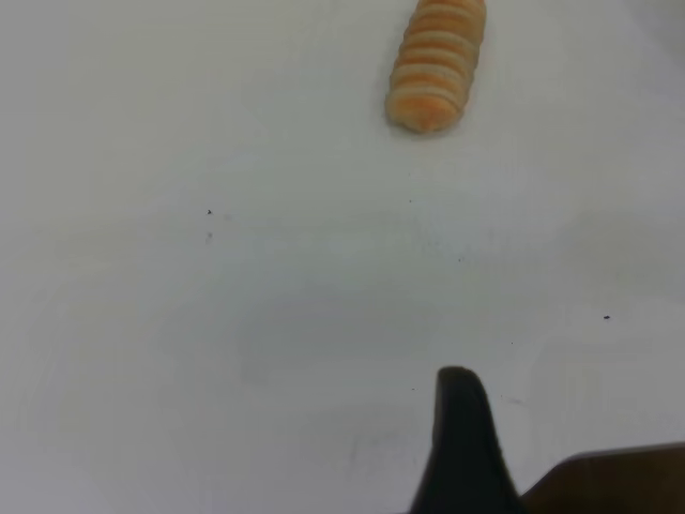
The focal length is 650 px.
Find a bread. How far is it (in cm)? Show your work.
Pixel: (436, 63)
Endpoints: (399, 52), (473, 72)
Size in pixels = √((473 − 399)² + (72 − 52)²) = 77 px
Real size ≈ 6.2 cm
Distance = focal length × real size / size in pixels = 650 × 6.2 / 77 = 52.3 cm
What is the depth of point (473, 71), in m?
0.532
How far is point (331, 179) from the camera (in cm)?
51.4
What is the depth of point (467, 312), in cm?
46.1
